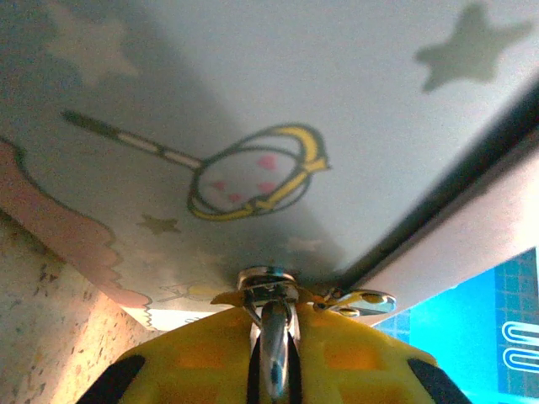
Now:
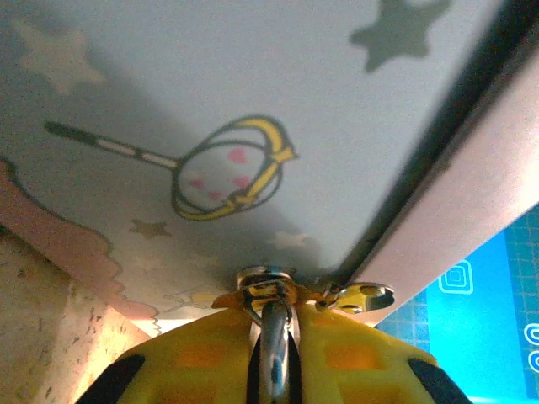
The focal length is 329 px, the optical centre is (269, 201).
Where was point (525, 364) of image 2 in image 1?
[499, 359]
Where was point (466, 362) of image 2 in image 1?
[444, 355]
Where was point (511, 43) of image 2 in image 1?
out of view
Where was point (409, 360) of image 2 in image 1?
on the gripper
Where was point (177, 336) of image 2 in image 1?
on the gripper
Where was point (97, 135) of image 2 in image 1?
moved
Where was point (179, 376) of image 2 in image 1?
on the gripper
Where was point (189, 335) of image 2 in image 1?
on the gripper
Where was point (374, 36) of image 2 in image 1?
moved
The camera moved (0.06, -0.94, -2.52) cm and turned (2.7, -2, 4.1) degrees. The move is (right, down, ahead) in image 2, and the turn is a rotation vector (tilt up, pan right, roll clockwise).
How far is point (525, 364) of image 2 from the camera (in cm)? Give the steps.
Same point in image 1: (499, 359)
Lens distortion: small
Corrected for the turn = (499, 359) rotated by (-2.7, 2, -4.1) degrees = (534, 365)
Shift in x = 534 - 525 = 9 px, too small to triangulate
Depth ≈ 69.1 cm
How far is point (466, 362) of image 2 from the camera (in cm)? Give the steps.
Same point in image 1: (444, 355)
Lens distortion: small
Corrected for the turn = (444, 355) rotated by (-2.7, 2, -4.1) degrees = (475, 364)
Shift in x = 475 - 466 = 9 px, too small to triangulate
Depth ≈ 69.0 cm
